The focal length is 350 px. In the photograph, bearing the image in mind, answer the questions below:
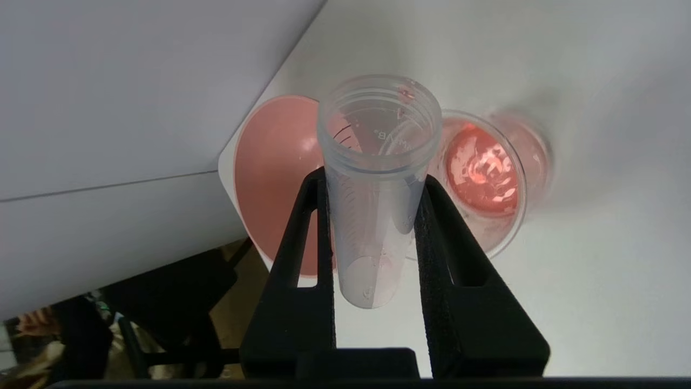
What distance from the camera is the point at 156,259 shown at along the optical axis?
2.128 feet

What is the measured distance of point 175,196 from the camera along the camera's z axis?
18.75 inches

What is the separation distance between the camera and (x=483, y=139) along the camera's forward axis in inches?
10.29

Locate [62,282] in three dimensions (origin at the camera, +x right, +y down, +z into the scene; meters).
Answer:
(-0.408, 0.133, 0.503)

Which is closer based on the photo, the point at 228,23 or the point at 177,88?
the point at 228,23

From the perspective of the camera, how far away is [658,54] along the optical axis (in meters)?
0.199

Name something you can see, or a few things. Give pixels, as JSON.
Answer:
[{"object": "emptied red-pigment clear test tube", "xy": [372, 189]}]

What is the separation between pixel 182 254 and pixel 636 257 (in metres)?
0.726

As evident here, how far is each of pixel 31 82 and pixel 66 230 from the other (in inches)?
8.98

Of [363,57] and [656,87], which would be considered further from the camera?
[363,57]

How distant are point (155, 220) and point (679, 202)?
0.559 metres

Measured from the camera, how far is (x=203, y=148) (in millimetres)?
419

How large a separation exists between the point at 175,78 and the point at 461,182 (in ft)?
0.841

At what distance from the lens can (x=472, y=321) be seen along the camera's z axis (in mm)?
70

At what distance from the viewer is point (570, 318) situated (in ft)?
0.819

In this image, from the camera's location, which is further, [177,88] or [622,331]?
[177,88]

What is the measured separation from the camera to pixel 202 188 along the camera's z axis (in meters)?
0.505

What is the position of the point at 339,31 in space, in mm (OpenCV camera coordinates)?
(-2, -148, 321)
